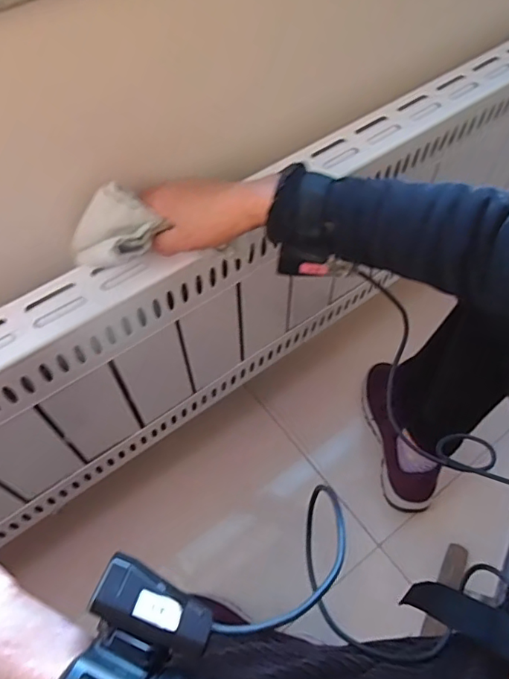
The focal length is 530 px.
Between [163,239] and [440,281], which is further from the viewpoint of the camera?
[163,239]

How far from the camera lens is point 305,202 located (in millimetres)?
415

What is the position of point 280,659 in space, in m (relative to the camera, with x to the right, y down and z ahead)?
(0.018, 0.220, 0.366)

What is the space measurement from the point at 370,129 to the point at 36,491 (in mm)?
573

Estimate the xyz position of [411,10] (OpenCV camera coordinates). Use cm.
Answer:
(20.2, -42.5, 68.5)

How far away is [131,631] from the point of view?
0.945 feet

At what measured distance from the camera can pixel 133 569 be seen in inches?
11.81

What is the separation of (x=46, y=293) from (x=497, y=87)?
57.0cm

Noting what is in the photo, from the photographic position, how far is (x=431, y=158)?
25.56 inches

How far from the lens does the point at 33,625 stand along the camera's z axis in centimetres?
28.6

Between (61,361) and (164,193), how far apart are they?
0.18m

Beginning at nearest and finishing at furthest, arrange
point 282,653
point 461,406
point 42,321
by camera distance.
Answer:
point 282,653 → point 42,321 → point 461,406

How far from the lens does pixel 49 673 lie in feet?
0.89

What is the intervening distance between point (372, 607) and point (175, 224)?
2.047ft

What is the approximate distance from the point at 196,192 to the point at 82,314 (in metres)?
0.15

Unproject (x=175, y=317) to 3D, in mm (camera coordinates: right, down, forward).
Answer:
(-82, -23, 549)

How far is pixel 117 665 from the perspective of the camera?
281 millimetres

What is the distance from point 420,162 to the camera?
648mm

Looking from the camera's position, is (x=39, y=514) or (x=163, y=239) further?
(x=39, y=514)

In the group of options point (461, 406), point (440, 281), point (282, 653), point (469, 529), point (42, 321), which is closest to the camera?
point (282, 653)

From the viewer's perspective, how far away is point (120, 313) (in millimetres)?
489

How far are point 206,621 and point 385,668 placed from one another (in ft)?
0.61

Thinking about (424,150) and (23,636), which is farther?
(424,150)
